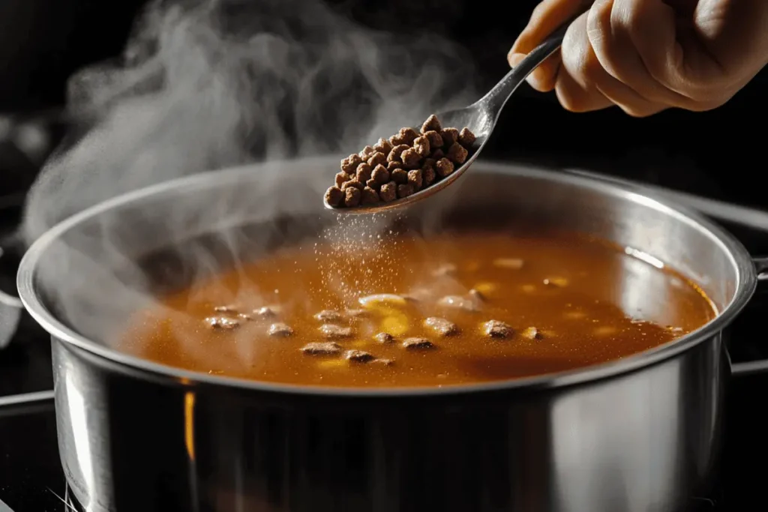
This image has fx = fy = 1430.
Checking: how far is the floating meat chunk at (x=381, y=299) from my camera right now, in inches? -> The camera is 23.7 in from the floating meat chunk at (x=381, y=299).
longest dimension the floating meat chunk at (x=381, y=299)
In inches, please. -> It's about 0.8 in long.
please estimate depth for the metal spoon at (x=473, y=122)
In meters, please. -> Maybe 0.603 m.
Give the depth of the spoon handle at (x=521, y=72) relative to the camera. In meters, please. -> The depth is 0.586 m.
